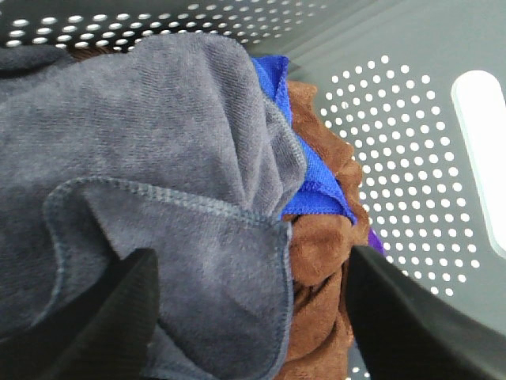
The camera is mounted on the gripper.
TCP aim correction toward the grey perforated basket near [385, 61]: 4 in to the right, 2 in up.
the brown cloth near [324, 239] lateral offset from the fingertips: 2 in to the right.
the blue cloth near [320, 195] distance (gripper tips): 5 in.
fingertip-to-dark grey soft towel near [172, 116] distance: 3 in.
